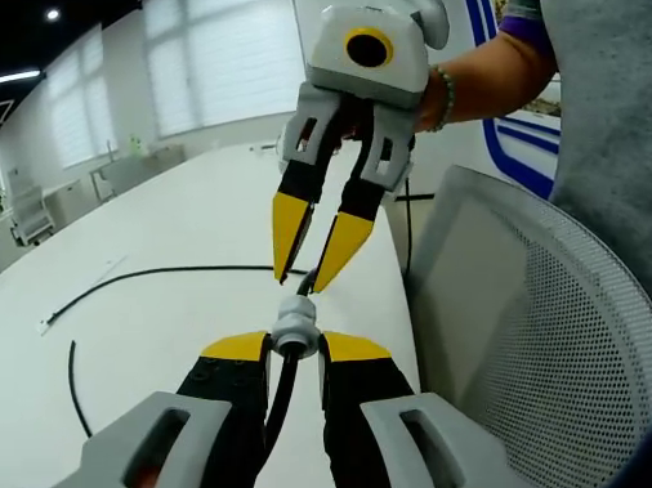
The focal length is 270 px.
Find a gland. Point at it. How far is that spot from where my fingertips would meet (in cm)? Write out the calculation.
Where the fingertips would meet: at (300, 337), depth ~ 11.6 cm
Gland: at (295, 322), depth ~ 10.7 cm
Ahead = object depth - fingertip depth = 10.7 - 11.6 = -0.9 cm
Right of the fingertips ~ -0.2 cm
Down from the fingertips ~ -1.2 cm
Straight-line distance = sqrt(ahead**2 + right**2 + down**2) = sqrt((-0.9)**2 + (-0.2)**2 + (-1.2)**2) = 1.5 cm
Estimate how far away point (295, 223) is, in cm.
15.6
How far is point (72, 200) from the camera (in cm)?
248.7
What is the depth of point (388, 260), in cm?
41.0
